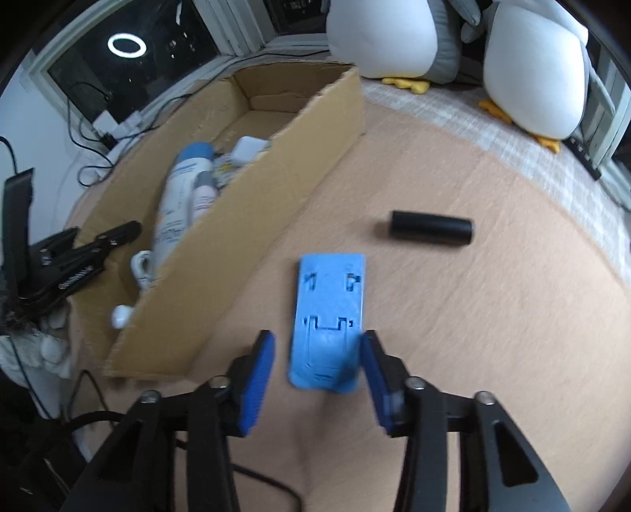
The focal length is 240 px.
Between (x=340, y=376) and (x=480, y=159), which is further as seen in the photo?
(x=480, y=159)

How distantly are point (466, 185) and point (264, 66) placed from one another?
0.216 meters

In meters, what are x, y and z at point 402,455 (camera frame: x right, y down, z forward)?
(0.046, 0.098, 0.098)

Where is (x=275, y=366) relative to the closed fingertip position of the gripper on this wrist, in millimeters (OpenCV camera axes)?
(-25, 18, 3)

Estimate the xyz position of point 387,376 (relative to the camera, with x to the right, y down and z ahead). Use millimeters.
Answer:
(26, 38, 81)

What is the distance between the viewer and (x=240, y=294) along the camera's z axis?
15.4 cm

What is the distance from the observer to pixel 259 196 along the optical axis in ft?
0.392

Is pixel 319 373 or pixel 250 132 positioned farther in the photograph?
pixel 250 132

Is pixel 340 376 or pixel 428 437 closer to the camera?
pixel 428 437

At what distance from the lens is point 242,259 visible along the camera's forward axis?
0.441 ft

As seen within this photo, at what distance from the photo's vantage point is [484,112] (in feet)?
0.574

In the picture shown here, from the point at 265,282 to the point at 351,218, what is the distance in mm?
70

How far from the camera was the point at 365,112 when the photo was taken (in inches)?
7.77

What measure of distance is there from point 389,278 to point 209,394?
4.31 inches

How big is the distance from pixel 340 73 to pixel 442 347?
0.205 m

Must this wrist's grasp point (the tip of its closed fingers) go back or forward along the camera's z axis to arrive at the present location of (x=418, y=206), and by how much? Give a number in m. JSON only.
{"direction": "forward", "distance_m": 0.020}

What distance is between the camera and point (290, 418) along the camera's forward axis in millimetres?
119

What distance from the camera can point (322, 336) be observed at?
125mm

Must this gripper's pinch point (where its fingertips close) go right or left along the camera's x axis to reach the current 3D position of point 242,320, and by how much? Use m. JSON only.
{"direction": "left", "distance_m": 0.048}

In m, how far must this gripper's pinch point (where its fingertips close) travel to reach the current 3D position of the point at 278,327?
0.027

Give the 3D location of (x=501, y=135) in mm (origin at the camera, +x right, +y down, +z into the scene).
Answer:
(182, -137, 159)

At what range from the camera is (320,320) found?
128 millimetres

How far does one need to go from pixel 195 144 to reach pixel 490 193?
0.260 meters

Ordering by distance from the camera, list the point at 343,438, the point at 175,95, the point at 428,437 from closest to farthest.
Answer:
the point at 428,437 → the point at 343,438 → the point at 175,95

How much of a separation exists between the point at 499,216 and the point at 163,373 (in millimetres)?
243

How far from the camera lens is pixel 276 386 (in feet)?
0.419

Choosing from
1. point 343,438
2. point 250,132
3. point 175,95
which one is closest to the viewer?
point 343,438
